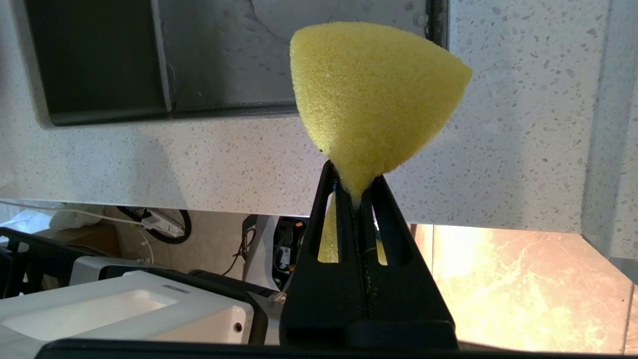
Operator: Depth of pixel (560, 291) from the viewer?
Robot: 43.2 inches
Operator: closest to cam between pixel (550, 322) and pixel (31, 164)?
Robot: Pixel (31, 164)
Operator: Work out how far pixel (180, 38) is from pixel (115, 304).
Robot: 18.4 inches
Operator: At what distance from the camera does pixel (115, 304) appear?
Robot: 14.2 inches
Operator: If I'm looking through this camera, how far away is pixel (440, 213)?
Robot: 11.5 inches
